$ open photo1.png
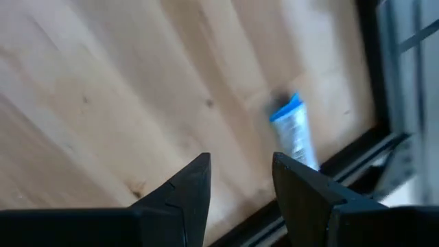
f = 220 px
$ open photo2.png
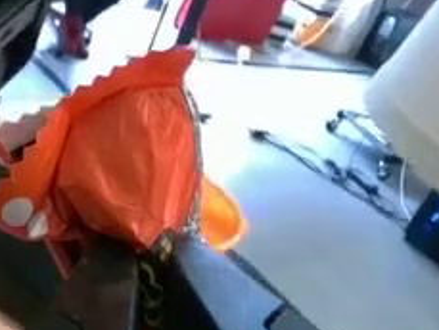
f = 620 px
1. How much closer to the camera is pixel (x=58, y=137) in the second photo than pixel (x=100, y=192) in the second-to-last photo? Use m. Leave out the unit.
0.067
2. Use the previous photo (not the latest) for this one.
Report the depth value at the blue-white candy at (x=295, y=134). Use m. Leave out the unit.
0.194
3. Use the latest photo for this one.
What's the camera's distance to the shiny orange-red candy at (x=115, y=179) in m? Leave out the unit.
0.094
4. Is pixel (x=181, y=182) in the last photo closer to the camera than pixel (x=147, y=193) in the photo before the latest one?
yes
